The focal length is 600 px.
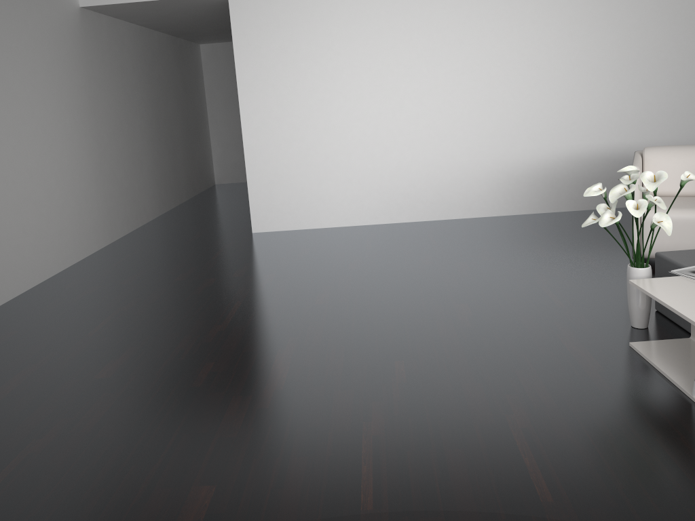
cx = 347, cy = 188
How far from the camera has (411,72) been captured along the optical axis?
556 centimetres

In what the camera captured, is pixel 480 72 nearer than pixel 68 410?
No

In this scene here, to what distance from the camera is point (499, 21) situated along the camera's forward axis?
5462mm

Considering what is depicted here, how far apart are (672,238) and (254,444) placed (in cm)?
290

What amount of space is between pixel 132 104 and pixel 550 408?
5.70 meters

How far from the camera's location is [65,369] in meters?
2.98

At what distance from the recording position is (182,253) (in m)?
5.23

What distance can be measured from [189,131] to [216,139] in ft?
3.67

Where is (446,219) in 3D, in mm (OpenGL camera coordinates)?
(959, -295, -5761)

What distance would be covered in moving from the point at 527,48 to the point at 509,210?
4.99ft

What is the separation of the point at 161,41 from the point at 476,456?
6.98m

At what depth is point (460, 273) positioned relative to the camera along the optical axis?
4045 millimetres

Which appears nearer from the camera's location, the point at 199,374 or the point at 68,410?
the point at 68,410

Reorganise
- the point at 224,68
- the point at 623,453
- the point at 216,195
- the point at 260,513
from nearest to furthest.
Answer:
1. the point at 260,513
2. the point at 623,453
3. the point at 216,195
4. the point at 224,68

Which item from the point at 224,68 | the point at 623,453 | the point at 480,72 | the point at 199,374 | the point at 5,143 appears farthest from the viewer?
the point at 224,68

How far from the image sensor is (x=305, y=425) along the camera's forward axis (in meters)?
2.29

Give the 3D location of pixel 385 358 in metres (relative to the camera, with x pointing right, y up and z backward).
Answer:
(0.18, -0.80, -2.82)

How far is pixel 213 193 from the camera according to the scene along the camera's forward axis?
28.9 feet

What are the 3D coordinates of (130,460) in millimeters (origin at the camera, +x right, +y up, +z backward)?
(-780, -977, -2149)

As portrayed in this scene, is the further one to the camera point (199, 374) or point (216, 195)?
point (216, 195)

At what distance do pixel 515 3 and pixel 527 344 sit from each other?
3.61 m

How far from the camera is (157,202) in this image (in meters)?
7.22

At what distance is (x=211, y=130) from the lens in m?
9.74
